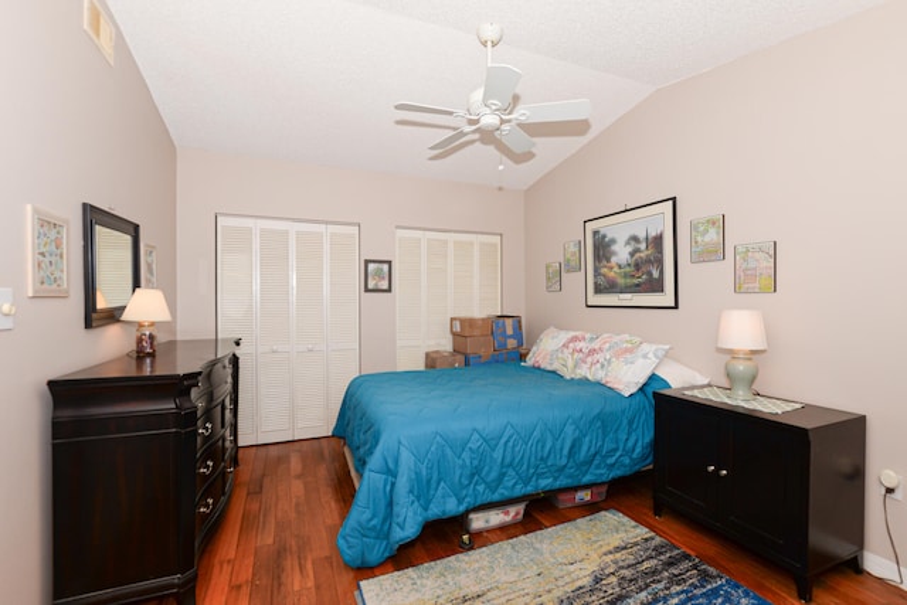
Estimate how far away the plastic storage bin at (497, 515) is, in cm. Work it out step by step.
Edge pixels: (467, 523), (524, 512)
Real size: about 34.0 cm
Apparent size = sqrt((524 - 467)^2 + (523 - 512)^2) = 58 px
Focal length: about 420 px
Distance from the camera = focal length * real size / apparent size = 420 * 34.0 / 58 = 246.2 cm
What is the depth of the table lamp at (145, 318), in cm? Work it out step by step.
Edge pixels: (146, 287), (146, 357)
Real size: about 37.6 cm
Apparent size = 357 - 287 = 70 px
Distance from the camera = focal length * real size / apparent size = 420 * 37.6 / 70 = 225.6 cm
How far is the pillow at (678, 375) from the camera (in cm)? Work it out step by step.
Edge pixels: (661, 361), (707, 384)
Real size: about 36.4 cm
Apparent size = sqrt((707 - 661)^2 + (384 - 361)^2) = 51 px
Distance from the camera = focal length * real size / apparent size = 420 * 36.4 / 51 = 299.8 cm
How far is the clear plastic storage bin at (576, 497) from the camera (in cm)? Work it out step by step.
Edge pixels: (552, 501), (607, 491)
Real size: about 36.4 cm
Apparent size = sqrt((607 - 552)^2 + (501 - 491)^2) = 56 px
Distance from the camera = focal length * real size / apparent size = 420 * 36.4 / 56 = 273.0 cm
